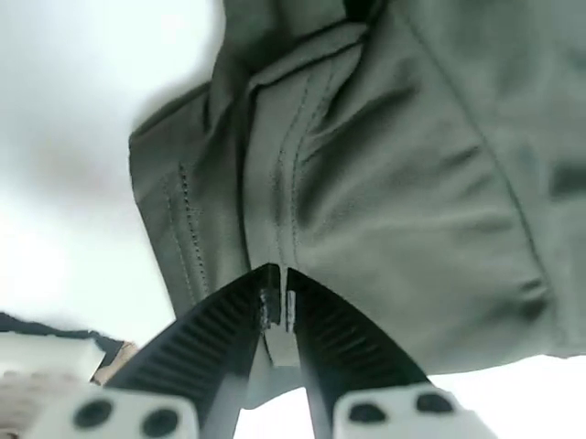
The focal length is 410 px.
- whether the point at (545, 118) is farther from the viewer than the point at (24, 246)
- no
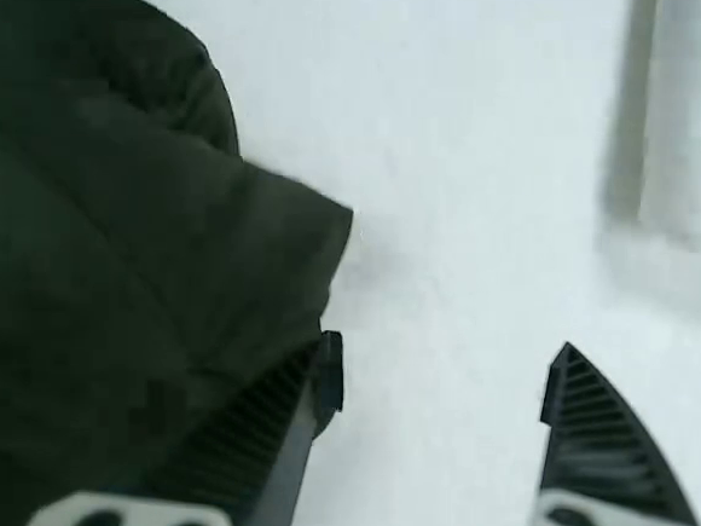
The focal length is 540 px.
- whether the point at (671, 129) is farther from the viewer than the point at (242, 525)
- yes
